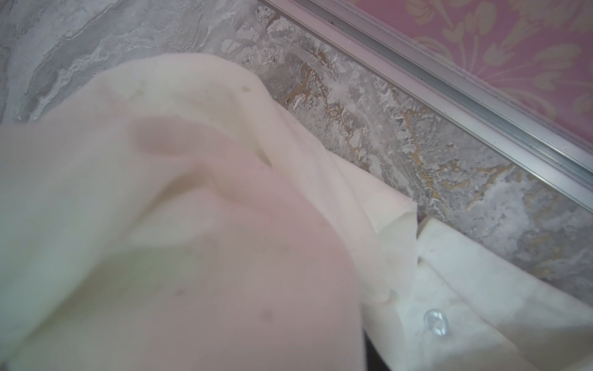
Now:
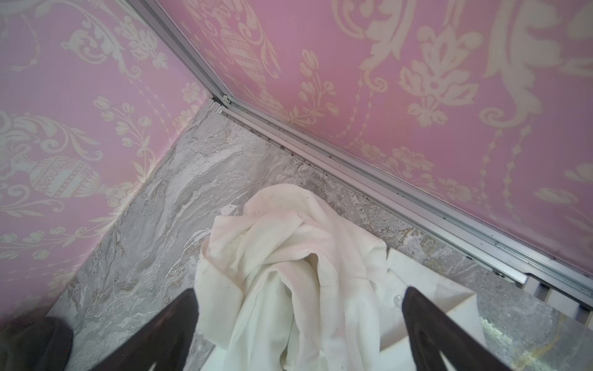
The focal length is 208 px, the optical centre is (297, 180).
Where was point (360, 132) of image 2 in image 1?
out of view
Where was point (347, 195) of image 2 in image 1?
[372, 90]
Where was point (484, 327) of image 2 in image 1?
out of view
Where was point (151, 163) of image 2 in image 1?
out of view
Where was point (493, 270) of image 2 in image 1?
out of view
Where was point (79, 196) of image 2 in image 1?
out of view
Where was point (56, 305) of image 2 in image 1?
out of view
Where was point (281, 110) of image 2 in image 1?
out of view
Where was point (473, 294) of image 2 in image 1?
out of view
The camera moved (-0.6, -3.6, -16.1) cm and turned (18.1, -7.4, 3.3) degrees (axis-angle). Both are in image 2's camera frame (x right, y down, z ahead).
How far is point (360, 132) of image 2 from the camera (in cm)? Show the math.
Same point in image 1: out of view, so can't triangulate
Depth ≈ 29.8 cm
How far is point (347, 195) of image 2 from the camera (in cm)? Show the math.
Same point in image 1: (372, 90)
Lens distortion: small
Without the rotation = (372, 90) rotated by (-18.1, 7.4, -3.3) degrees = (393, 153)
Disparity in x = 393 − 347 = 46 px
Pixels from centre = 393 − 297 = 96 px
Depth = (focal length × move right − pixels from centre × move ahead) ÷ disparity = (208 × (-0.6) − 96 × (-16.1)) ÷ 46 = (-124.8 − (-1545.6)) ÷ 46 = 1420.8 ÷ 46 = 30.9 cm
